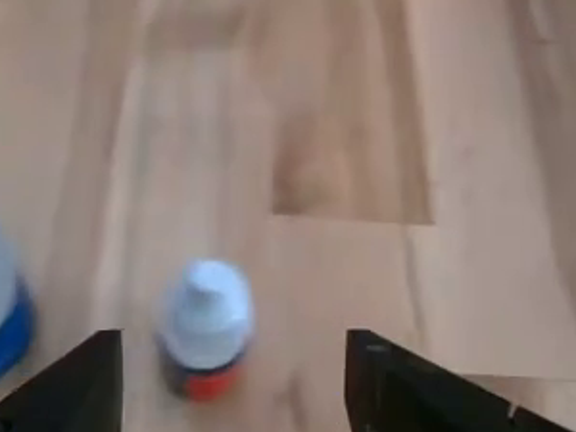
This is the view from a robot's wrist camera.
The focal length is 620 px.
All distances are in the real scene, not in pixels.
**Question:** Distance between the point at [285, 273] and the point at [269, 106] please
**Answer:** 5.4 centimetres

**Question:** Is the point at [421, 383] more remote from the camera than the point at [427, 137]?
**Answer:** nope

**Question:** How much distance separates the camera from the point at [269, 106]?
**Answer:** 18.6 centimetres

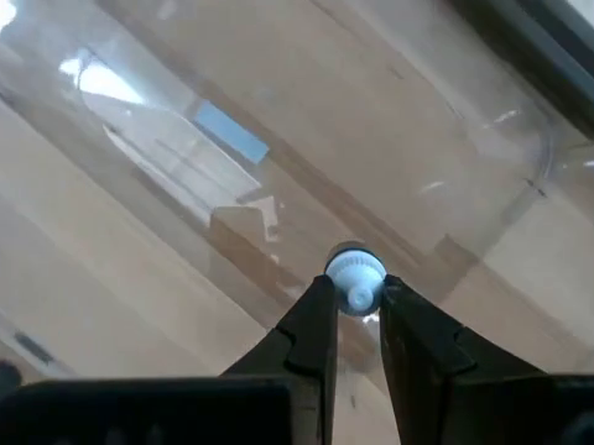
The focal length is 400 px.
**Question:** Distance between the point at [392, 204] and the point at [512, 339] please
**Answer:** 7.8 centimetres

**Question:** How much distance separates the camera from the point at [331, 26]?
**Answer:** 15.9 centimetres

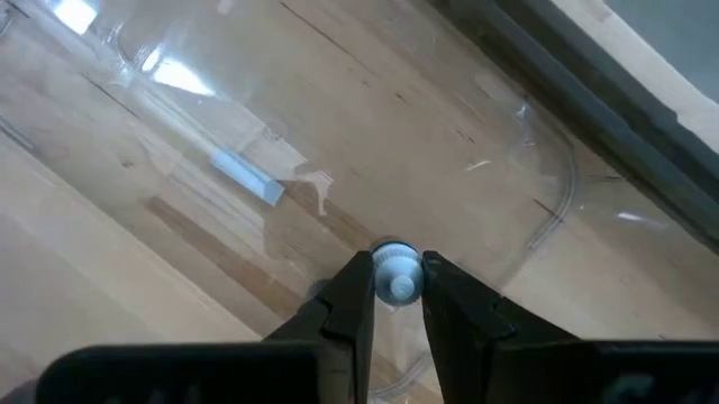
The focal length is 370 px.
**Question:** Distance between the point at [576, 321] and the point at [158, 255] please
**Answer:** 18.0 centimetres

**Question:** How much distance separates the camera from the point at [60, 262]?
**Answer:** 15.7 centimetres

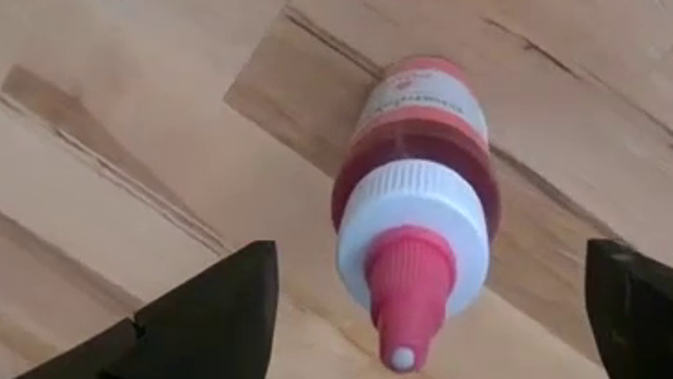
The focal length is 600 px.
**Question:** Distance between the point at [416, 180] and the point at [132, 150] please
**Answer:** 13.6 centimetres

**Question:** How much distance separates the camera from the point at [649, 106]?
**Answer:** 17.7 centimetres

